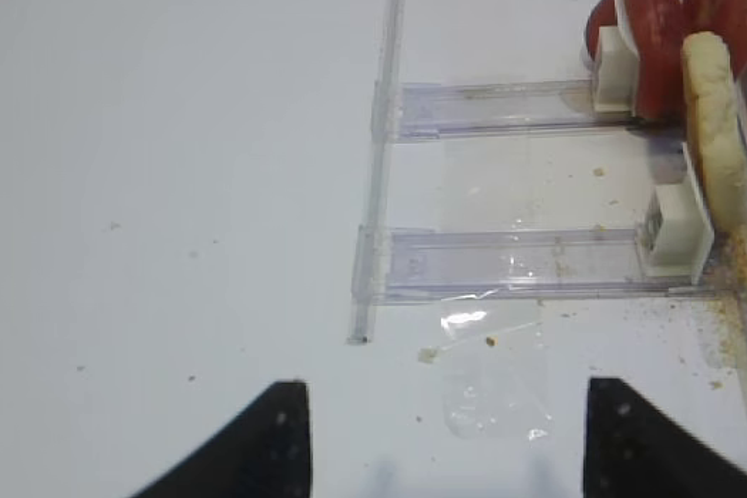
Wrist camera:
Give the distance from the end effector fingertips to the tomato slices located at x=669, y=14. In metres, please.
roughly 0.279 metres
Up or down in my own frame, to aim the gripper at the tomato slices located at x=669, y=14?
up
